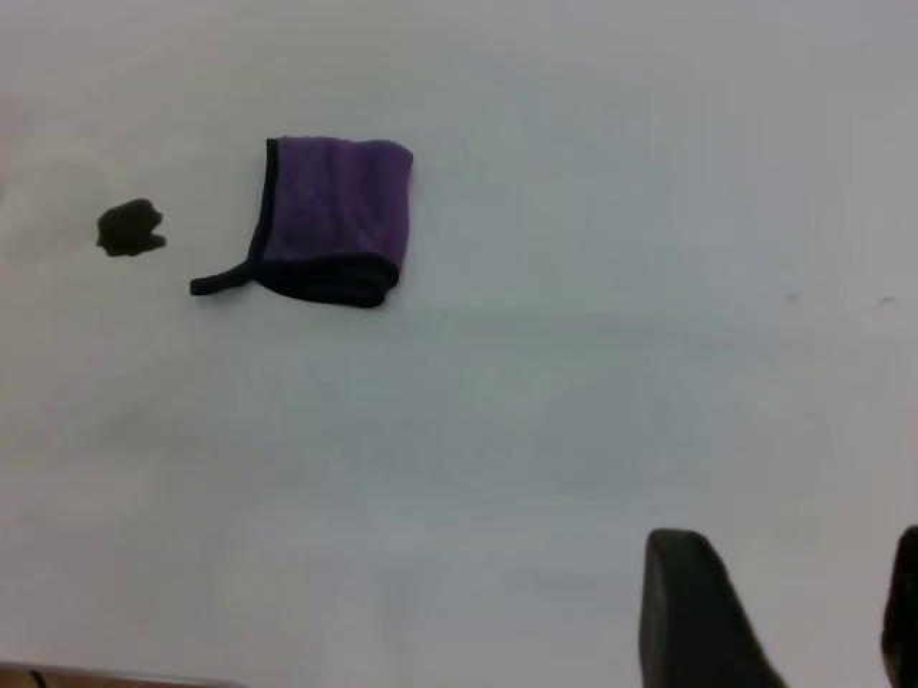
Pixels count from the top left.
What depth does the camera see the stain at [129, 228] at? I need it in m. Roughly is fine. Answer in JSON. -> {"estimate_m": 0.59}
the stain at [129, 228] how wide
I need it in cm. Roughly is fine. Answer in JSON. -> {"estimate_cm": 4}
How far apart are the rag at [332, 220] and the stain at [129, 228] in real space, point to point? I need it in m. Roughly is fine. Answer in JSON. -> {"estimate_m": 0.14}
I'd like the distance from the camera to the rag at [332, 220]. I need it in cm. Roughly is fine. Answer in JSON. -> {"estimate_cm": 56}
